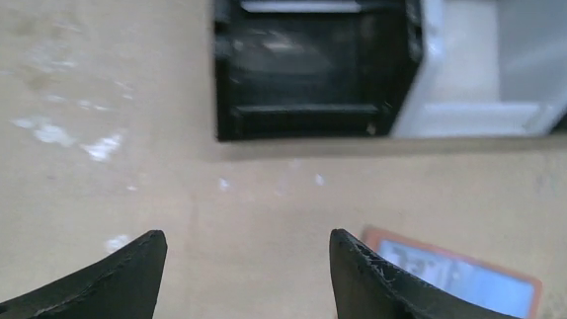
To grab the sleeved grey credit card, do I steer left or right? Answer in a sentence.
=> Compared with the jaws, the sleeved grey credit card is off to the right.
Along the approach axis only, how far from the fingertips to the sleeved grey credit card? Answer in a sentence.
=> The along-axis distance from the fingertips to the sleeved grey credit card works out to 5.6 centimetres.
